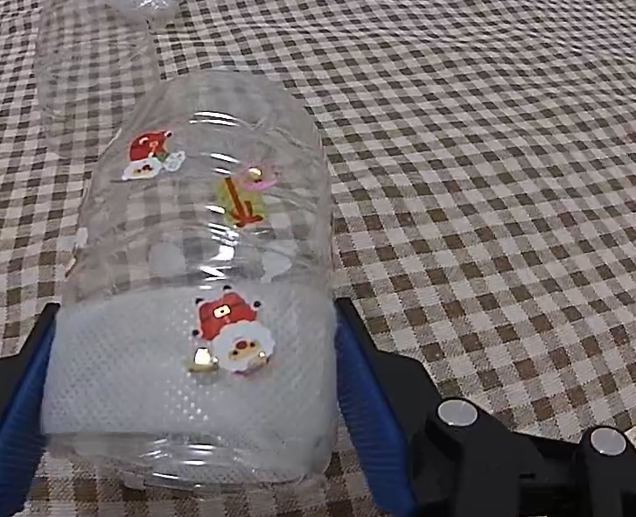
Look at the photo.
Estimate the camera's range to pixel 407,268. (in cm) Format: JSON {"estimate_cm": 18.3}
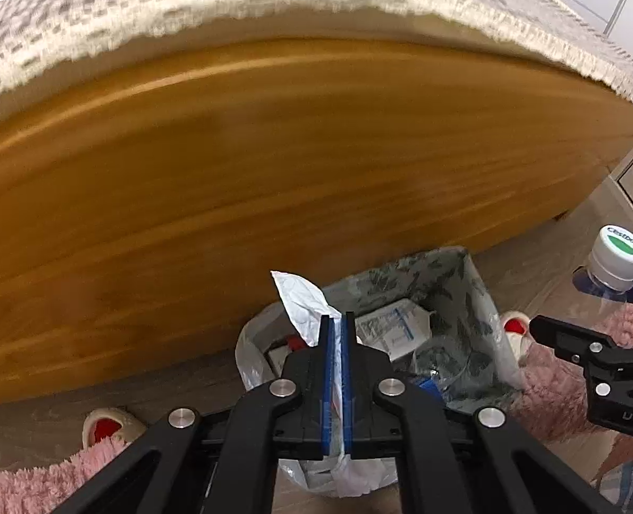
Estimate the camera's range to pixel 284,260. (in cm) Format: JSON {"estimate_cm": 24.9}
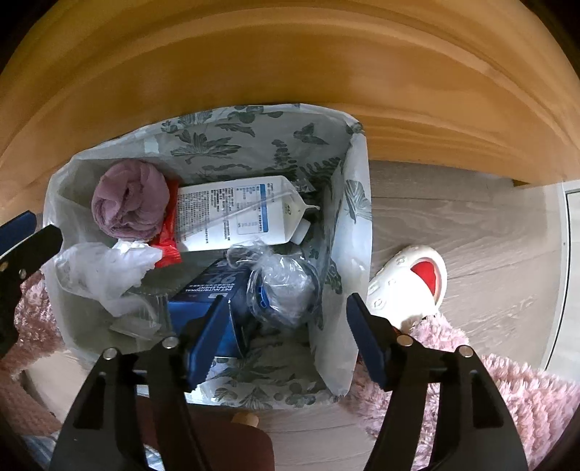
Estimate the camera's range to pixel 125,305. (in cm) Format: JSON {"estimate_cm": 16.6}
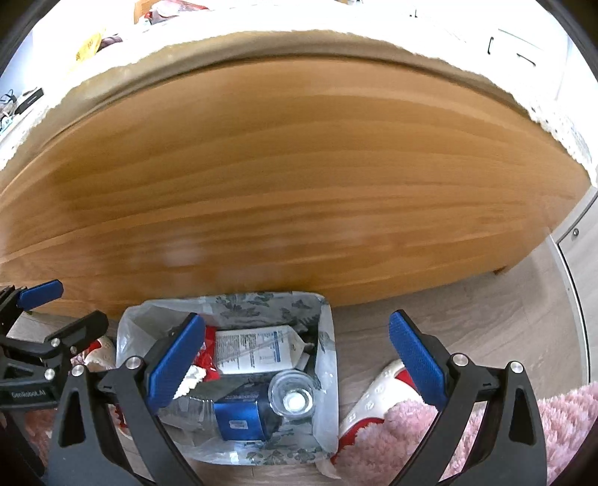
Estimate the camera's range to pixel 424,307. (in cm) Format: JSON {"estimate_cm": 44.2}
